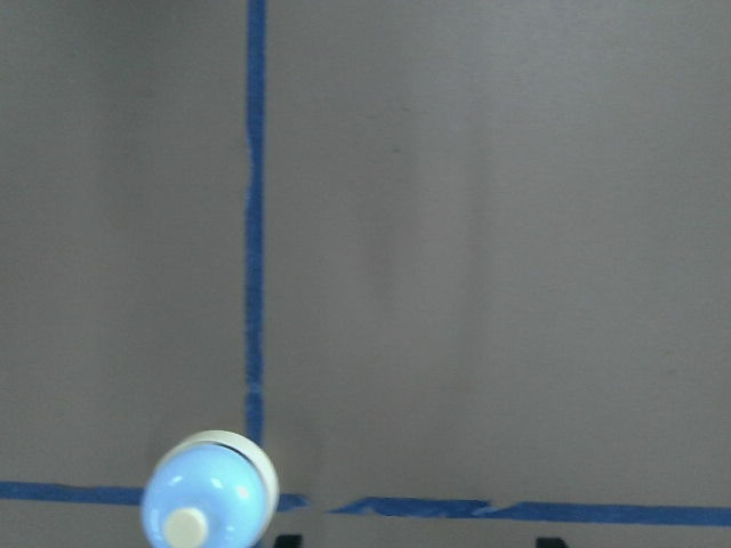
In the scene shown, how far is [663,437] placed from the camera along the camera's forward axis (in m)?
0.284

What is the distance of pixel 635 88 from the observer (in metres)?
0.277

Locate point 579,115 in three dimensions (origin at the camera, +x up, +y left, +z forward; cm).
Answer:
(8.3, -11.2, 27.8)

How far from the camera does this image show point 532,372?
0.934ft

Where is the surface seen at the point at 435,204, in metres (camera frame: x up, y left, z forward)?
(0.036, -0.037, 0.284)

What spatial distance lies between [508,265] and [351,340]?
0.094 m

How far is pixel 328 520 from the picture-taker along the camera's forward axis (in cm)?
29.1

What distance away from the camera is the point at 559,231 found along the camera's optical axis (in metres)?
0.282

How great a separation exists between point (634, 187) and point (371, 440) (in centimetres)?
19.5

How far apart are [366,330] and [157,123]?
0.529 feet

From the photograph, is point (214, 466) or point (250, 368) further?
point (250, 368)

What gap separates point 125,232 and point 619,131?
27.2cm

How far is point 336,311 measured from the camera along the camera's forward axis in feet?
0.945

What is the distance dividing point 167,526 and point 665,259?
275 mm

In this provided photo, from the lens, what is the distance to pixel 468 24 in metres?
0.280

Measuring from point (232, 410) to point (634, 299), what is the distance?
0.225 meters

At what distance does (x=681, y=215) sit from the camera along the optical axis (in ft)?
0.912

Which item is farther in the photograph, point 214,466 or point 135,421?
point 135,421

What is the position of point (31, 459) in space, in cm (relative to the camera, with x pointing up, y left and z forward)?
(-10.6, 18.9, 29.6)

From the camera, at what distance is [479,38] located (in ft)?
0.917
